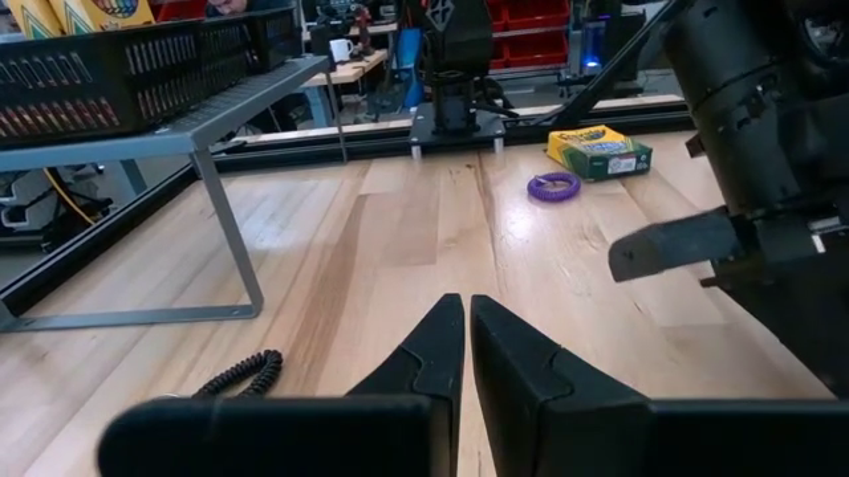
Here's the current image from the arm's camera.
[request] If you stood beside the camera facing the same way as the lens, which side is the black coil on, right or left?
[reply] left
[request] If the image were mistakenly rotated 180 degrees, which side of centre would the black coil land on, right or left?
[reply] right
